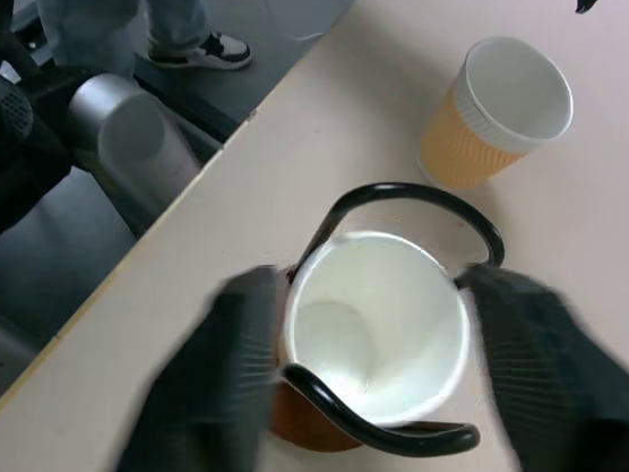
distance camera to the spot at pixel (88, 413) = 226 mm
depth at the spot at pixel (302, 452) = 235 mm
more remote of the spot at pixel (43, 95) and the spot at pixel (195, 60) = The spot at pixel (195, 60)
the spot at pixel (101, 367) vs the spot at pixel (289, 170) farther = The spot at pixel (289, 170)
